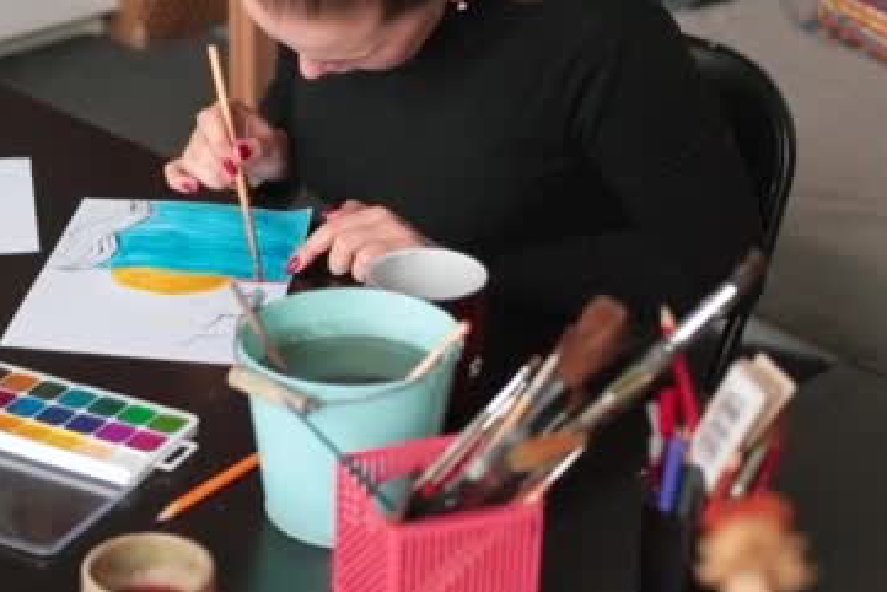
Judging by eye, the watercolor paint palette at (8, 453) is 1.60 meters from the camera.
Judging by eye, the mint green plastic bucket is 1.45 meters from the camera.
Judging by eye, the paintbrush in basket at (544, 394) is 1.37 meters from the camera.
Judging by eye, the bunch of paintbrushes is 1.41 meters from the camera.
Judging by eye, the colorful paint pan at (47, 418) is 1.62 meters from the camera.
Judging by eye, point (411, 170) is 1.98 meters from the camera.
The camera's distance to point (504, 38) comes out to 1.91 meters.
